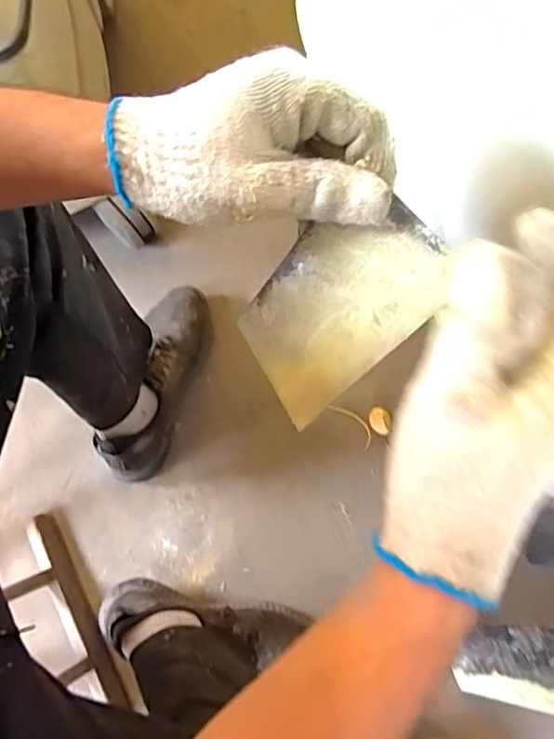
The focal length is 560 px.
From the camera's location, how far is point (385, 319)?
10.92 inches

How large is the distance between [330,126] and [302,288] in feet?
0.274

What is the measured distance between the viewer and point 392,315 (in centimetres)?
27.4

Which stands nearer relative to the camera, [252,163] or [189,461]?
[252,163]

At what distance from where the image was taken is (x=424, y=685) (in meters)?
0.212

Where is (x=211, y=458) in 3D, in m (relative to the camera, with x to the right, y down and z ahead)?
(-0.091, 0.124, 0.779)

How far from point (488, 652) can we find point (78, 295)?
0.573 metres

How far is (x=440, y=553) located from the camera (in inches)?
8.06

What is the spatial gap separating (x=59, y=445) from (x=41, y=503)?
0.083 metres

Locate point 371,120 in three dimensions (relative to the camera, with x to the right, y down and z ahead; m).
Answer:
(0.040, -0.105, 0.236)

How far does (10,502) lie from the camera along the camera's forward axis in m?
0.772

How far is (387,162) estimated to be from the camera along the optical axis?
0.247 meters

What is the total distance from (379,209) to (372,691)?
195 mm

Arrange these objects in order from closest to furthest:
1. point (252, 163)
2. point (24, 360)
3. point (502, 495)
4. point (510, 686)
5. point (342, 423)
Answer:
1. point (502, 495)
2. point (252, 163)
3. point (24, 360)
4. point (510, 686)
5. point (342, 423)

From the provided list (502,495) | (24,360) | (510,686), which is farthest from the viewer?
(510,686)

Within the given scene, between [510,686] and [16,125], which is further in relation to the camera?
[510,686]

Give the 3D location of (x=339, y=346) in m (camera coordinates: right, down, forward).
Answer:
(0.033, -0.012, 0.298)

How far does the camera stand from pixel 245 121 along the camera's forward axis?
0.774ft

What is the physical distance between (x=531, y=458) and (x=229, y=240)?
0.681 m

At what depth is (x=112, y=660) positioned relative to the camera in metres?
0.679

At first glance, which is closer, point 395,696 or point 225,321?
point 395,696

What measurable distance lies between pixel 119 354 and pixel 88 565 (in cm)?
34.3

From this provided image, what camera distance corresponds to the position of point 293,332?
0.310m
